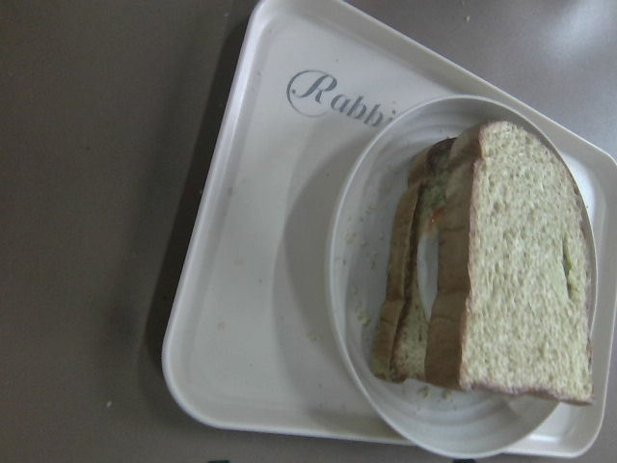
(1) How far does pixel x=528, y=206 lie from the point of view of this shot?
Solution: 0.226 meters
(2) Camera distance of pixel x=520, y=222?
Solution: 0.220 meters
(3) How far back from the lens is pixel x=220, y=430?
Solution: 0.209 meters
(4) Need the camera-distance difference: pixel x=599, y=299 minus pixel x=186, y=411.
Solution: 0.156 meters
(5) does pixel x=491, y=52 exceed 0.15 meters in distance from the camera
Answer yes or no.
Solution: Yes
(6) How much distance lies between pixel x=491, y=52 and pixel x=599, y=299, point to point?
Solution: 0.205 meters
